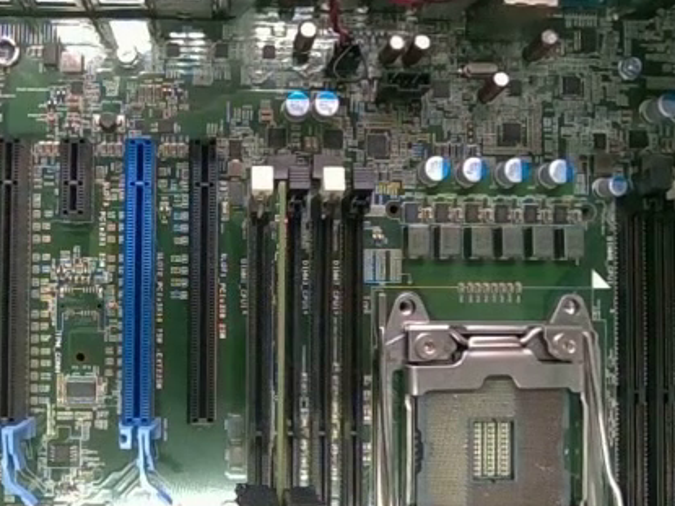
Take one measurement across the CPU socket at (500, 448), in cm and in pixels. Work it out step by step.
True size ≈ 7.7 cm
Endpoints: (376, 448), (609, 448)
Size in pixels = 609 - 376 = 233 px
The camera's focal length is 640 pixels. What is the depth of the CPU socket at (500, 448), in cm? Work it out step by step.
Distance = focal length × true size / size in pixels = 640 × 7.7 / 233 = 21.2 cm
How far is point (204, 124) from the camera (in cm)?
21.4
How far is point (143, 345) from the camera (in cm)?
20.3
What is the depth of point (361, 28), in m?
0.215
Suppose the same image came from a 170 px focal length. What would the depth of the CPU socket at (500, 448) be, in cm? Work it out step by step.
Distance = focal length × true size / size in pixels = 170 × 7.7 / 233 = 5.6 cm
